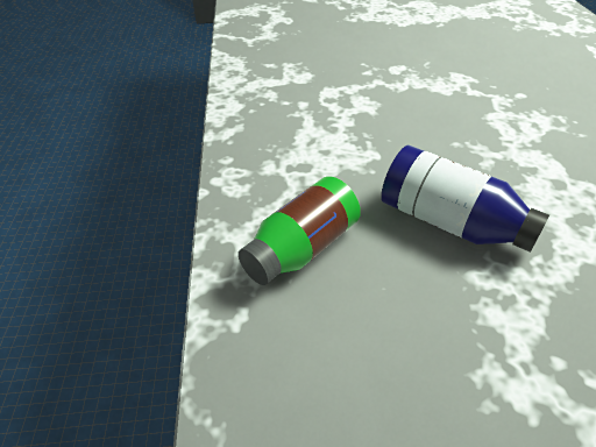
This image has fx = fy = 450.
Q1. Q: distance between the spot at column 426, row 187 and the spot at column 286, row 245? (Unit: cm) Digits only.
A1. 12

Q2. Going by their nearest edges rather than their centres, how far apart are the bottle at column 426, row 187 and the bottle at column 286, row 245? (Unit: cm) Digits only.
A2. 3

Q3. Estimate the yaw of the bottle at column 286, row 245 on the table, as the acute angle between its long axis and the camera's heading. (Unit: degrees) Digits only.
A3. 44

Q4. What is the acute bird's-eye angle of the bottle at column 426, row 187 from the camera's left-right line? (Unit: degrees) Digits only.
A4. 36

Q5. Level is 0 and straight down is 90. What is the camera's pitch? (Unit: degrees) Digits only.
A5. 45

